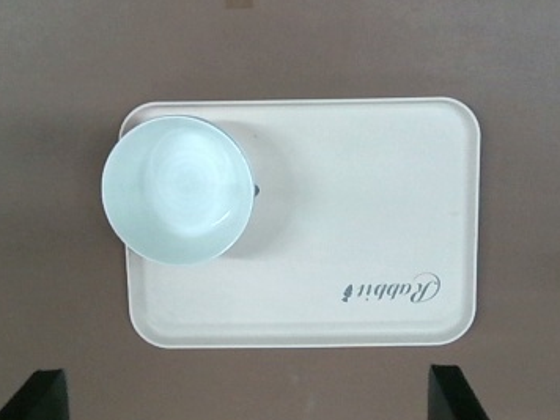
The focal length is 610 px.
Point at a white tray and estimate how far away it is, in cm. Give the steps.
Position in the image: (356, 250)
Endpoints: (299, 101), (304, 347)
Size in pixels = √((304 - 299)² + (347 - 101)²) = 246 px
True size ≈ 22.2 cm
Distance from the camera = focal length × true size / size in pixels = 610 × 22.2 / 246 = 55.0 cm
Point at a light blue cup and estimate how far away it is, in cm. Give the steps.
Position in the image: (178, 180)
Endpoints: (179, 117), (179, 265)
Size in pixels = 265 - 117 = 148 px
True size ≈ 12.0 cm
Distance from the camera = focal length × true size / size in pixels = 610 × 12.0 / 148 = 49.5 cm
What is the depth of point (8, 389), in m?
0.568
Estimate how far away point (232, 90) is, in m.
0.524
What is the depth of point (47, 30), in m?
0.520
